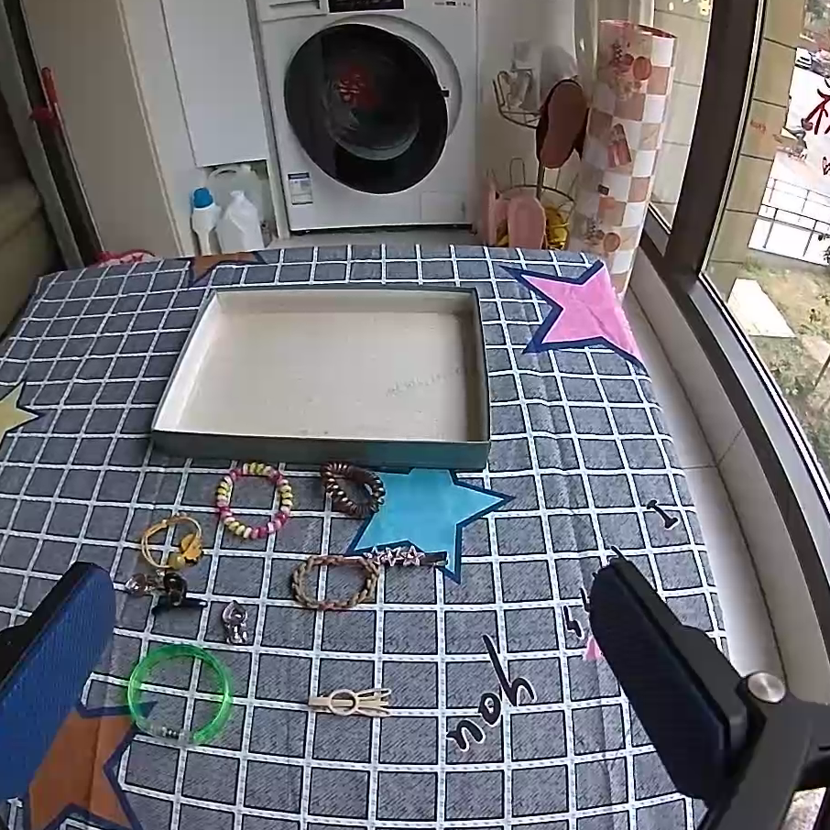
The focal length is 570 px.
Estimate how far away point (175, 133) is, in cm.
141.6
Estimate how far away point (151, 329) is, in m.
0.63
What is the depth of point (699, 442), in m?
1.13
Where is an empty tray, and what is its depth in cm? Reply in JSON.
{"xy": [461, 454], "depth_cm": 44.8}
